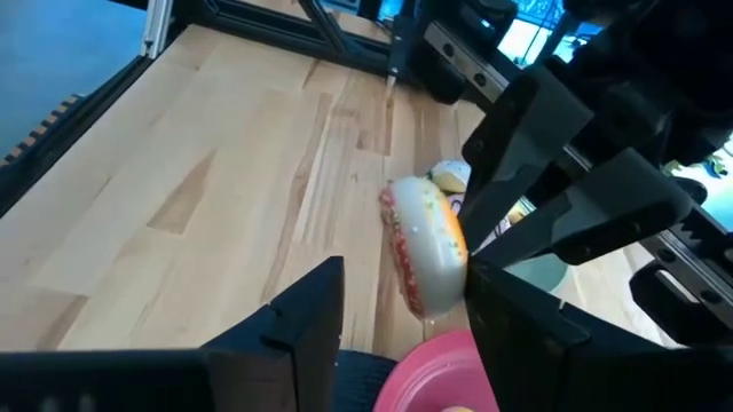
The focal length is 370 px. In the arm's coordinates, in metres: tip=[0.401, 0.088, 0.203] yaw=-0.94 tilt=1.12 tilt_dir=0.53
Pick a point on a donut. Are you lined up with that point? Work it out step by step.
Donut: pixel (426, 243)
Spot straight below the gripper: (408, 270)
Gap right in the picture ≈ 0.002 m
Gap up in the picture ≈ 0.001 m
Picture right, in the arm's axes = (cos(yaw), sin(yaw)) = (cos(-0.94), sin(-0.94)) = (0.590, -0.808)
Picture up, in the arm's axes = (-sin(yaw), cos(yaw)) = (0.808, 0.590)
Move = gap right × picture right + gap up × picture up = 0.002 × (0.590, -0.808) + 0.001 × (0.808, 0.590) = (0.002, -0.001) m
Target = tip + move = (0.401, 0.088) + (0.002, -0.001) = (0.403, 0.087) m
Length of the move = √(0.002² + (-0.001)²) = 0.002 m
Lined up (within 0.02 m)? 0.002 < 0.02, so yes
